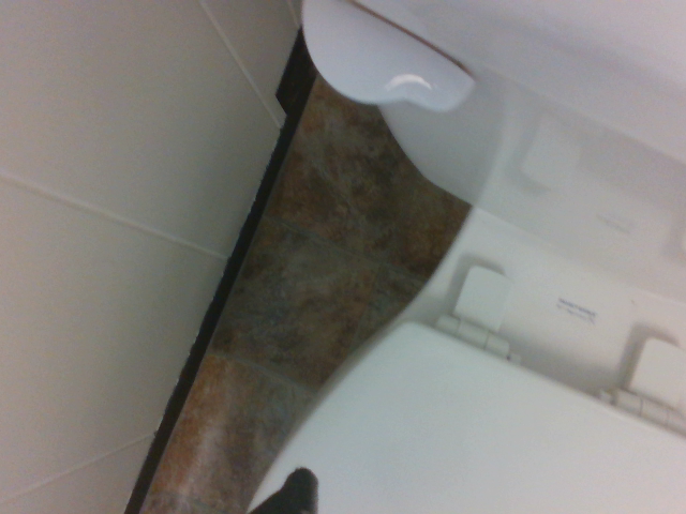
The depth of the lever near [390, 63] is 25 centimeters.
Measured from the camera, the lid near [482, 439] is 46 centimeters away.
Along the camera's viewing axis, the surface at [69, 443] is 58 centimeters out.
The camera depth at the tiled floor near [333, 247] is 92 centimeters.
From the camera's viewpoint, the closer of the surface at [623, 278] and the surface at [561, 18] is the surface at [561, 18].
From the viewpoint of this photo, the surface at [568, 317] is 52 centimeters away.
